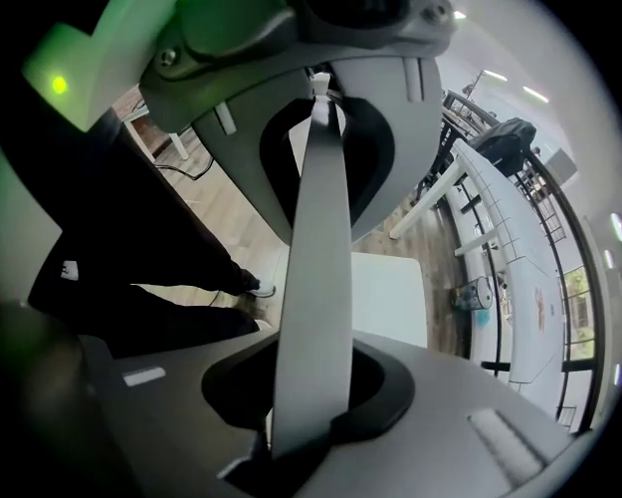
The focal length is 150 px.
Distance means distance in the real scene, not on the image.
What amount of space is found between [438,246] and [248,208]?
1577 millimetres

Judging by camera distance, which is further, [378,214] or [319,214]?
[378,214]

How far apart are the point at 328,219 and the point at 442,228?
5.358 ft

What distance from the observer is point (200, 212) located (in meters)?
1.024

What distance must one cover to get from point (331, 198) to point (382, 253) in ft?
3.339

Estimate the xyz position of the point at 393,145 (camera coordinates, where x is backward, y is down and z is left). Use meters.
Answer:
(-0.063, -0.053, -0.042)

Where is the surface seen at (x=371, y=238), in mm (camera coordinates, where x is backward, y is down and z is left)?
(-1003, -74, -424)

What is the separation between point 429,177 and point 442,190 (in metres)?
0.857

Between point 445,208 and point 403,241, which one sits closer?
point 403,241

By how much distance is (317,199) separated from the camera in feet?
0.223

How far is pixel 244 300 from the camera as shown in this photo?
33.03 inches

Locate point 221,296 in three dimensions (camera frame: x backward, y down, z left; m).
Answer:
(-0.829, 0.295, 0.561)

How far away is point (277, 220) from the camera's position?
102 mm

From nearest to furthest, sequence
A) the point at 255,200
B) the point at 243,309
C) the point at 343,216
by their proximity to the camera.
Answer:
the point at 343,216, the point at 255,200, the point at 243,309

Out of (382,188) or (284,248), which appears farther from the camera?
(284,248)

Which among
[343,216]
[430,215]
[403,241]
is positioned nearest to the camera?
[343,216]

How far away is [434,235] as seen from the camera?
1088 millimetres

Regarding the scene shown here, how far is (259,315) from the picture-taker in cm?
81.6

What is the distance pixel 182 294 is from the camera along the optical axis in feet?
2.591

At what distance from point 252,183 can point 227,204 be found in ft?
3.979

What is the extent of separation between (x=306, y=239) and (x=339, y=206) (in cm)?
2.2

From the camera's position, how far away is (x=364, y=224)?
0.099 metres

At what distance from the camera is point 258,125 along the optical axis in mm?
60
